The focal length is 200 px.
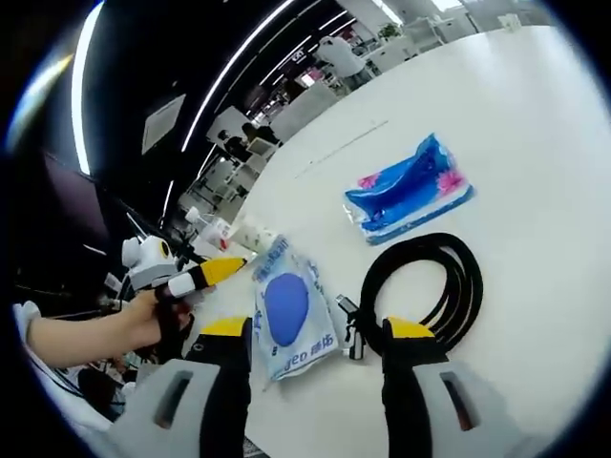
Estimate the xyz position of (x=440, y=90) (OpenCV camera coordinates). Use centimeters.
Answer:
(26.2, -29.6, 27.7)

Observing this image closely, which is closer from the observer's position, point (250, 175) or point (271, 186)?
point (271, 186)

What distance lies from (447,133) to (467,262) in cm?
20.1

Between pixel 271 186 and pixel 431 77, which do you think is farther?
pixel 271 186

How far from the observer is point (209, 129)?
4360 mm

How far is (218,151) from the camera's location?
4.64 meters

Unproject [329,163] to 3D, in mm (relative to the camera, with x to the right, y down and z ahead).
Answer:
(34, -153, 431)

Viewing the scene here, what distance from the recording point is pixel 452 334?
100mm

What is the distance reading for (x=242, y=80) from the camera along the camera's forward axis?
3.80m

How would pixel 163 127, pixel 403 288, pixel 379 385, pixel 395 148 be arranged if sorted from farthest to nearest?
1. pixel 163 127
2. pixel 395 148
3. pixel 403 288
4. pixel 379 385

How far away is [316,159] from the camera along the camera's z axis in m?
0.51

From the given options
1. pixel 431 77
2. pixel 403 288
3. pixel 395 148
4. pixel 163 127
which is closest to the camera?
pixel 403 288

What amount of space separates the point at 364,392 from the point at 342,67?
284.4 cm

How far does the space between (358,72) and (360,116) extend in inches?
90.71

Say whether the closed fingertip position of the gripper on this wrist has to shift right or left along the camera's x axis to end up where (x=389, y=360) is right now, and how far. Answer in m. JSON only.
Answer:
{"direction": "right", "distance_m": 0.020}

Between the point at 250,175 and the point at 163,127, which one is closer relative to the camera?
the point at 163,127

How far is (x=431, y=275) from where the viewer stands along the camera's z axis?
0.473 feet

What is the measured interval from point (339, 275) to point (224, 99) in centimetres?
579.3

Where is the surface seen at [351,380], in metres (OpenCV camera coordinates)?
(0.031, 0.126, 0.135)

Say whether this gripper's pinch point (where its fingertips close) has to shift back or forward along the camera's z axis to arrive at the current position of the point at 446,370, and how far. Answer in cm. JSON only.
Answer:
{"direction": "back", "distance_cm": 7.7}

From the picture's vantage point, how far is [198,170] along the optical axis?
4634mm

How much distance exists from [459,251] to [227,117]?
577.8 centimetres

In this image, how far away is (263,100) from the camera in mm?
2973

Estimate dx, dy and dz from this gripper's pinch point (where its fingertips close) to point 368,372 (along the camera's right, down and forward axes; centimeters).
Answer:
(3.2, 5.9, 0.3)

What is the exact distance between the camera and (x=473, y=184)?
15.1cm

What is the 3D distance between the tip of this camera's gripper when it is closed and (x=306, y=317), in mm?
94

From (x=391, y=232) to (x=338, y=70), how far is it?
8.968 ft
